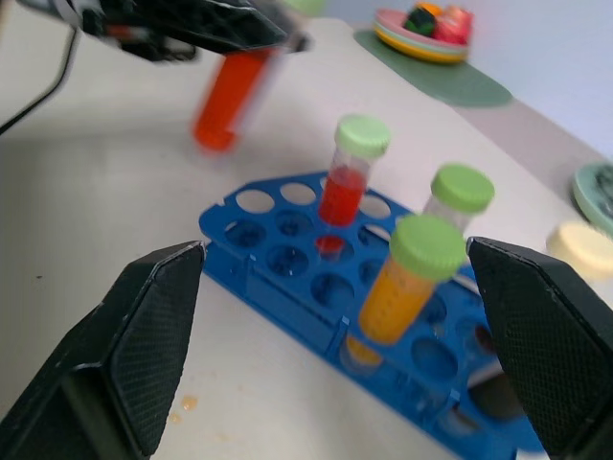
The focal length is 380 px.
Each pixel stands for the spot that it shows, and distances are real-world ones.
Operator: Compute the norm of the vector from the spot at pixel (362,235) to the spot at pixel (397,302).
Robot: Roughly 4.0in
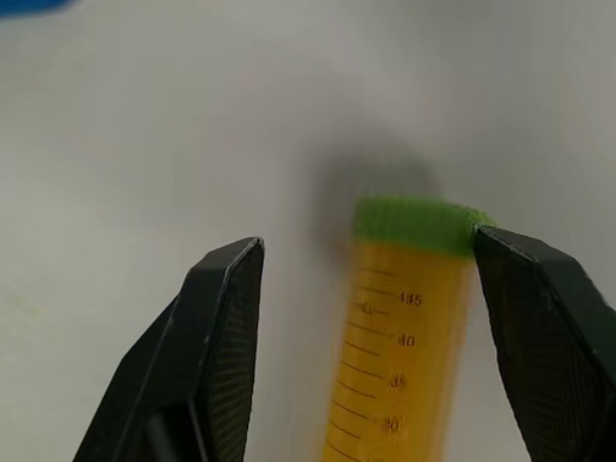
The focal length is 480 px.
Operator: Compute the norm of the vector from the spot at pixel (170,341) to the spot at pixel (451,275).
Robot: Roughly 2.6in
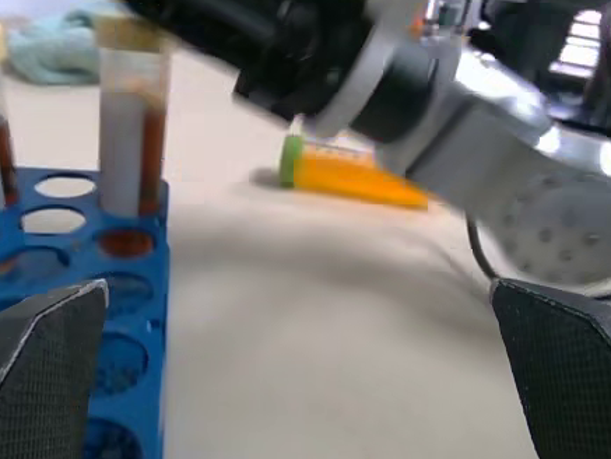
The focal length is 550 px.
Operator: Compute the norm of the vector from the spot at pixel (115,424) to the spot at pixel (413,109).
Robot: Roughly 6.4in
